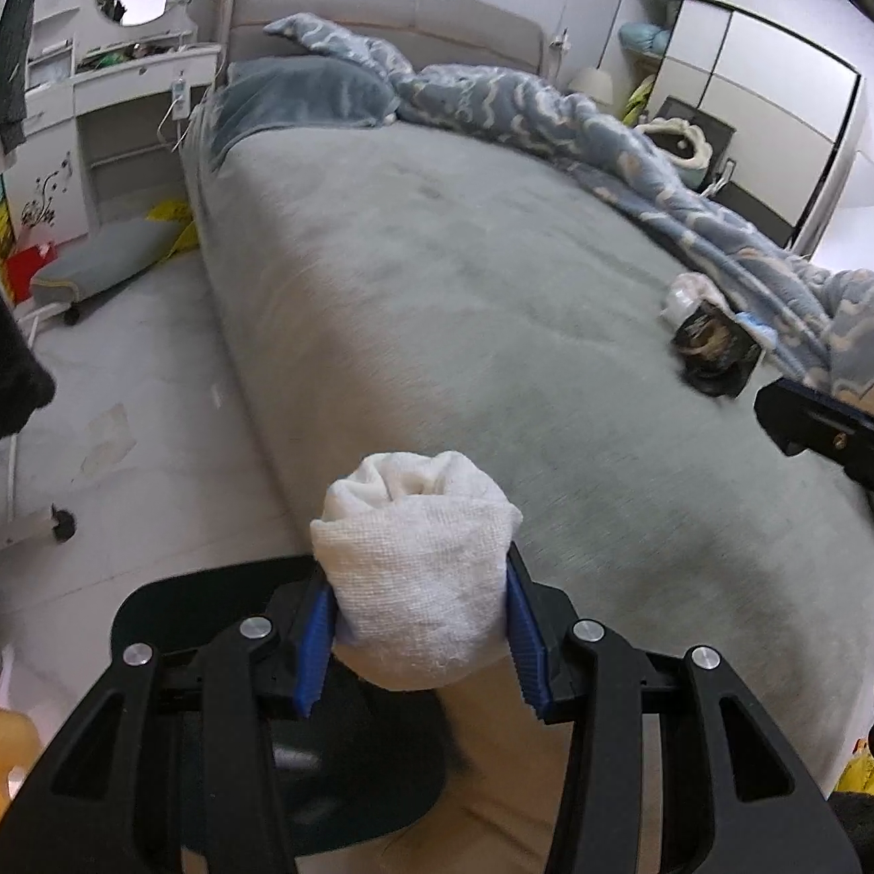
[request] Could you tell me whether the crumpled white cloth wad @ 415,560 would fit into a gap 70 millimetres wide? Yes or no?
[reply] yes
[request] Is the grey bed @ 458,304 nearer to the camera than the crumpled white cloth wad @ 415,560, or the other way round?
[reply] the crumpled white cloth wad
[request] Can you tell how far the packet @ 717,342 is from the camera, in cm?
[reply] 25.2 centimetres
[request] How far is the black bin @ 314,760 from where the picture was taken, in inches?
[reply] 14.9 inches
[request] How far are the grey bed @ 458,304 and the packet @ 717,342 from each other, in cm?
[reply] 20.5 centimetres
